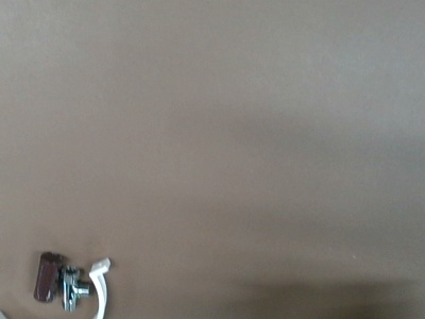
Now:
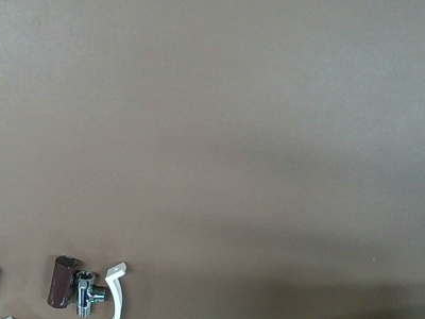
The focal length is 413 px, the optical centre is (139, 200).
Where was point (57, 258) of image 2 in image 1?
[43, 254]
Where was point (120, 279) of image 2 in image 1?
[104, 274]
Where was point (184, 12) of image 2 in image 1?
[165, 12]
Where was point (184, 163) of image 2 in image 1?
[166, 162]
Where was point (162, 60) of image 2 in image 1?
[143, 60]
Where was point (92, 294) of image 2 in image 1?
[77, 288]
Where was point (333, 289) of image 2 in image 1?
[313, 286]
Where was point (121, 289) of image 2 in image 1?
[105, 285]
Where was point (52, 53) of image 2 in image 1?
[35, 53]
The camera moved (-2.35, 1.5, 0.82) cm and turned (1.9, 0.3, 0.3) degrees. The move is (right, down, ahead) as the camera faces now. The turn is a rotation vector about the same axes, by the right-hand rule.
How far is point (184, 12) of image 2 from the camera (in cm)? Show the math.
In image 1: (165, 12)
Lens distortion: small
Without the rotation = (165, 12) rotated by (-1.9, -0.3, -0.3) degrees = (162, 28)
Disparity in x = 162 − 184 = -22 px
Pixels from centre = 162 − 139 = 23 px
Depth = (focal length × move right − pixels from centre × move ahead) ÷ disparity = (413 × (-2.35) − 23 × 0.82) ÷ (-22) = (-970.55 − 18.86) ÷ (-22) = -989.41 ÷ (-22) = 45.0 cm
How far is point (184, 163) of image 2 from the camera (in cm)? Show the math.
In image 1: (166, 162)
Lens distortion: small
Without the rotation = (166, 162) rotated by (-1.9, -0.3, -0.3) degrees = (164, 176)
Disparity in x = 164 − 184 = -20 px
Pixels from centre = 164 − 139 = 25 px
Depth = (focal length × move right − pixels from centre × move ahead) ÷ disparity = (413 × (-2.35) − 25 × 0.82) ÷ (-20) = (-970.55 − 20.5) ÷ (-20) = -991.05 ÷ (-20) = 49.6 cm
